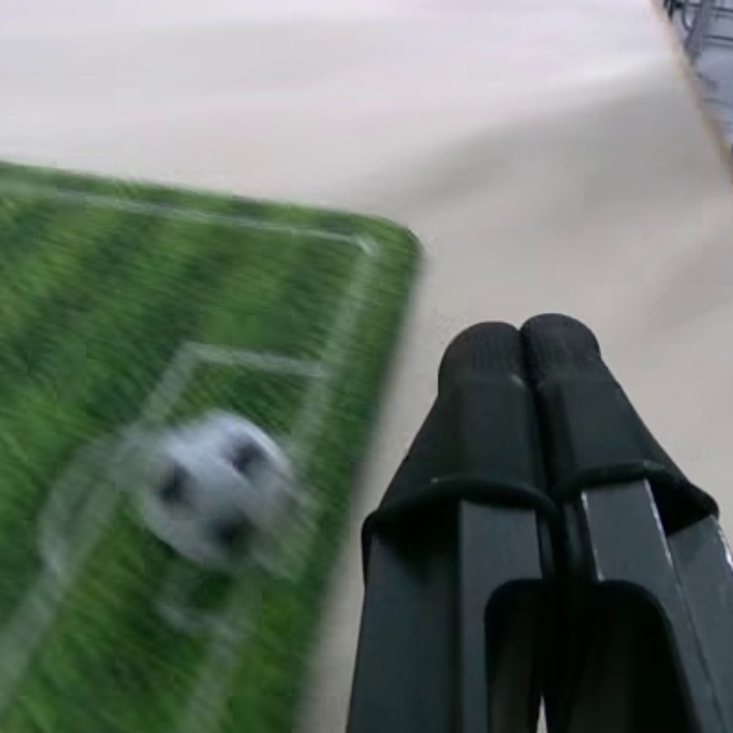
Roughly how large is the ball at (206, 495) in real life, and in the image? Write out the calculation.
Actual size ≈ 2.5 cm
Edge pixels: (163, 539), (267, 434)
Size in pixels = √((267 − 163)² + (539 − 434)²) = 148 px
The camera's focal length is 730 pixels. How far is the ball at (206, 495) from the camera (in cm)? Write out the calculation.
Depth = focal length × actual size / size in pixels = 730 × 2.5 / 148 = 12.3 cm
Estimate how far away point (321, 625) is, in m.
0.110
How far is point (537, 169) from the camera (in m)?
0.233
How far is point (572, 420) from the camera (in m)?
0.073
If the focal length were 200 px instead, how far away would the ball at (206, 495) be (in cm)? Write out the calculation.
Depth = focal length × actual size / size in pixels = 200 × 2.5 / 148 = 3.4 cm
